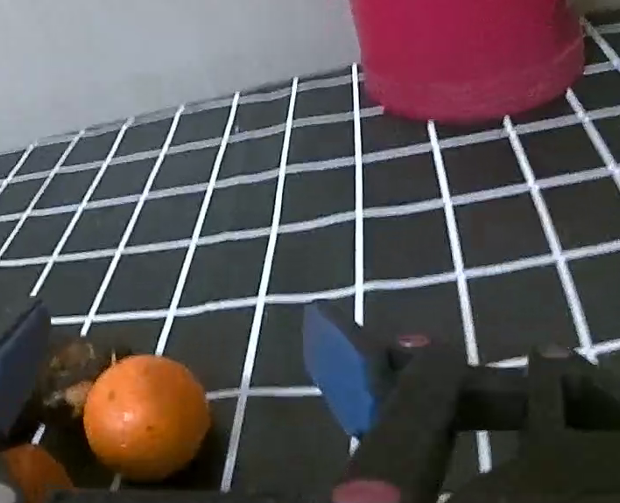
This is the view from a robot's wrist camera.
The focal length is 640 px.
Prompt: Estimate how far from the lens the spot at (198, 324) is. Roughly is fine.
Response: Approximately 25 cm.

Prompt: How far is the spot at (224, 343) from the spot at (615, 342)? Roughly is fine.
Response: Approximately 14 cm.

Prompt: Which is nearer to us in this shot, the spot at (257, 259) or the spot at (203, 104)?
Response: The spot at (257, 259).

Prompt: I want to know how far the spot at (615, 342) is from the camera. Roughly is fine.
Response: Approximately 20 cm.

Prompt: which one closer to camera, the spot at (224, 343) or the spot at (545, 412)?
Response: The spot at (545, 412).

Prompt: Camera distance of the spot at (62, 77)? Roughly is fine.
Response: Approximately 44 cm.

